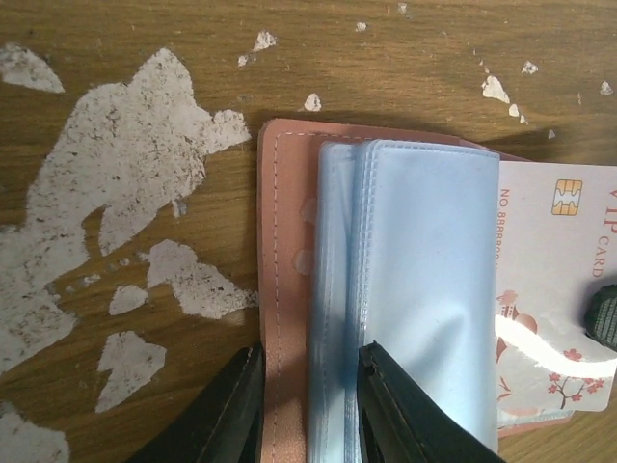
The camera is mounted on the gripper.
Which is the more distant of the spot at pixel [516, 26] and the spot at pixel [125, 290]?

the spot at pixel [516, 26]

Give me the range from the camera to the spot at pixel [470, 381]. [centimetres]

11.1 cm

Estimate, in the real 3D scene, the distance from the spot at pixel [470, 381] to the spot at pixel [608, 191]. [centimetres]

7.1 cm

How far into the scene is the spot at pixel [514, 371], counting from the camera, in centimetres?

12.5 cm

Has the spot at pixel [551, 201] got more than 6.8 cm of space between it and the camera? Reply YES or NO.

YES

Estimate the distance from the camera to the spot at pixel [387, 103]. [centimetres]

10.5 cm

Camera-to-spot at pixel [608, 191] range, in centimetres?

11.4 cm

